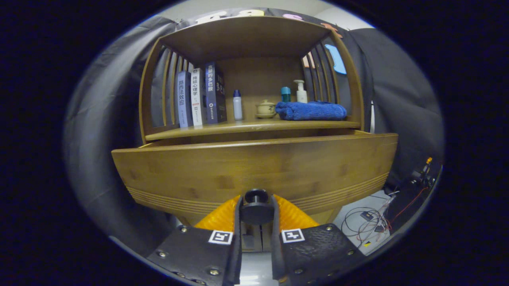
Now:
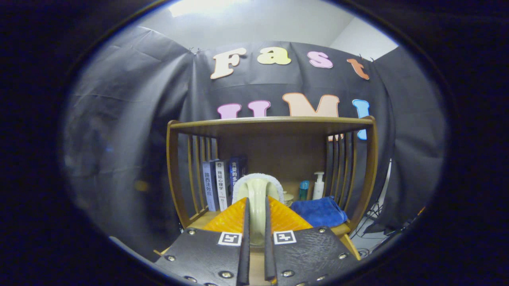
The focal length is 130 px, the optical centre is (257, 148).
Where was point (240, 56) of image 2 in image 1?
[220, 16]
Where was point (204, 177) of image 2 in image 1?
[177, 86]
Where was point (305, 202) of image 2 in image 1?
[290, 103]
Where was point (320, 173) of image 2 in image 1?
[300, 81]
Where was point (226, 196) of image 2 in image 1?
[200, 104]
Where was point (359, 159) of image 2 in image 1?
[339, 88]
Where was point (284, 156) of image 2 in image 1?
[261, 73]
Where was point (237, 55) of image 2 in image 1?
[218, 16]
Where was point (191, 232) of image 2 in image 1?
on the gripper
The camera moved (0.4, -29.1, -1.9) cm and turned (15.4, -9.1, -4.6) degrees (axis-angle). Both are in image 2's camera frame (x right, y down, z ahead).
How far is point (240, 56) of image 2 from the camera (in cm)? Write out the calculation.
Match in image 1: (220, 16)
Lens distortion: too large to triangulate
Estimated depth ≈ 70.7 cm
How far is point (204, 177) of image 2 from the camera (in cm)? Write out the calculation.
Match in image 1: (177, 86)
Lens distortion: too large to triangulate
Estimated depth ≈ 46.2 cm
